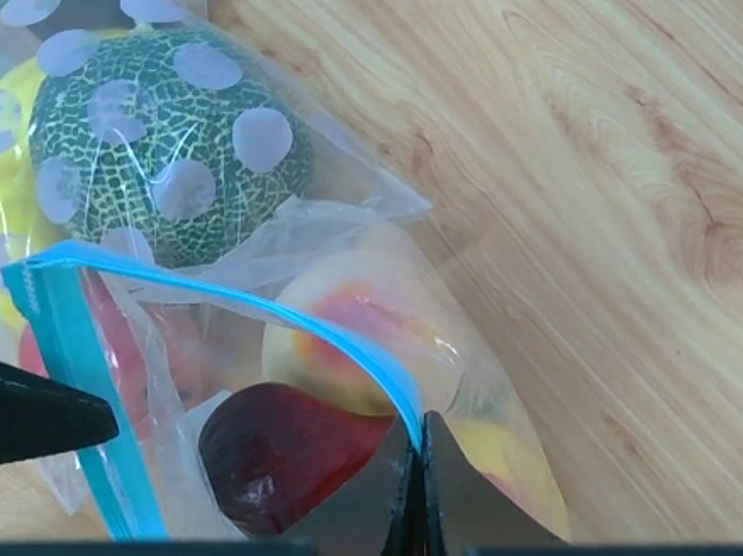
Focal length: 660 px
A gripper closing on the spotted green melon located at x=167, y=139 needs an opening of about 9.9 cm.
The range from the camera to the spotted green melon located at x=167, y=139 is 24.3 cm.
